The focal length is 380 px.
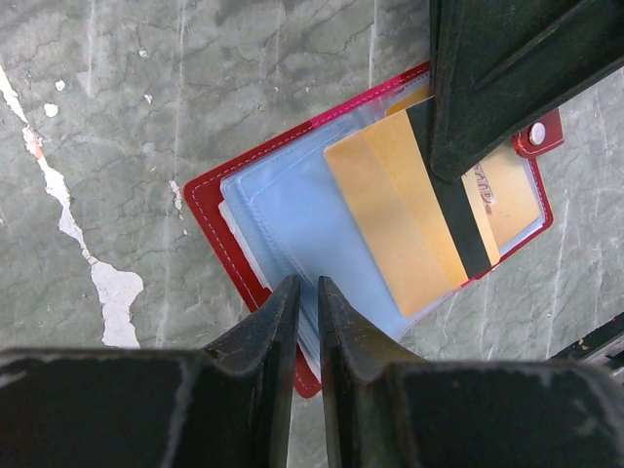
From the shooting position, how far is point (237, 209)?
14.2 cm

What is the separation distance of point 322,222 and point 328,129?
0.123 feet

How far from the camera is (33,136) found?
0.408 ft

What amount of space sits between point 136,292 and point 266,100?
8.8cm

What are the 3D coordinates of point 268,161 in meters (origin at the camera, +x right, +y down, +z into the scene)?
(-0.016, -0.028, 0.144)

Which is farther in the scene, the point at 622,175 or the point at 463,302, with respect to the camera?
the point at 622,175

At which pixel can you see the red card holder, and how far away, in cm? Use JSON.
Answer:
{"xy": [226, 215], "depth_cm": 14.3}

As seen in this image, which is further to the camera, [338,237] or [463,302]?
[463,302]

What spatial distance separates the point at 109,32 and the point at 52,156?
1.82 inches

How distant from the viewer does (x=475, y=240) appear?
17.0 cm

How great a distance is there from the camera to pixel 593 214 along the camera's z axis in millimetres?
218

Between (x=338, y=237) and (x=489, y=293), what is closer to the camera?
(x=338, y=237)

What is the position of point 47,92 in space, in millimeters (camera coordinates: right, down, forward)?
(-87, -47, 124)

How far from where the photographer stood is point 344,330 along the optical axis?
9.4cm

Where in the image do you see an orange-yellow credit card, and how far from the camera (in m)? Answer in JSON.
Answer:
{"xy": [404, 219], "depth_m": 0.159}

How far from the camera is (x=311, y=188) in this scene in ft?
0.491

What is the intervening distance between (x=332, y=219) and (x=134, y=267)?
0.077 metres

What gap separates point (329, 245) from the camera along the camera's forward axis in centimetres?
15.4

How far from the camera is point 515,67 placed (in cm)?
12.4
